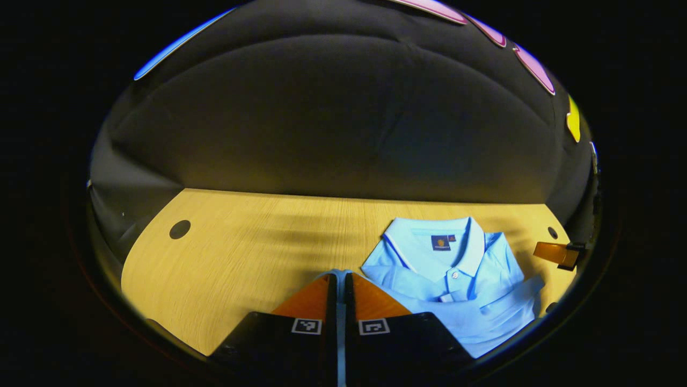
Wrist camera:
Query: how far between the spot at (421, 172) and the light-blue polo shirt at (477, 274)
Answer in centimeters.
Result: It comes to 18.8 centimetres.
Query: Depth reading at the light-blue polo shirt at (477, 274) (centimeters)?
Result: Around 15.5 centimetres.
Query: What distance separates the spot at (396, 142) from the wooden table at (242, 252) (centimeters)?
Result: Looks like 25.6 centimetres.
Query: Tell me which of the spot at (257, 286) and the wooden table at (242, 252) is more distant from the lens.
Result: My answer is the wooden table at (242, 252).
Query: How far off is the spot at (419, 100) from whoever took this picture (centimeters)?
Result: That's 13.7 centimetres.
Query: Estimate the distance from the camera to the spot at (421, 172). Answer in centimeters.
Result: 23.0 centimetres.
Query: Roughly how far is the spot at (439, 159) from the spot at (245, 227) in the actual scene (centimeters)?
Result: About 30.8 centimetres apart.
Query: Determine whether the spot at (327, 166) is located at a distance greater than 50 centimetres from the camera. Return a boolean.
Result: False
